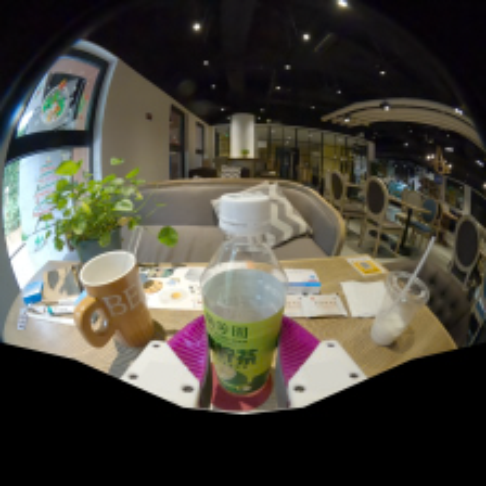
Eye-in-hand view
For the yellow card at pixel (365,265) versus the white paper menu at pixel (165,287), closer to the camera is the white paper menu.
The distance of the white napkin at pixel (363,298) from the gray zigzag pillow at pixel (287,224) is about 80.8cm.
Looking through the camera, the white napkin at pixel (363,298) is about 33.6cm away.
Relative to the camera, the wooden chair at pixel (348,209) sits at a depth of 257.9cm.
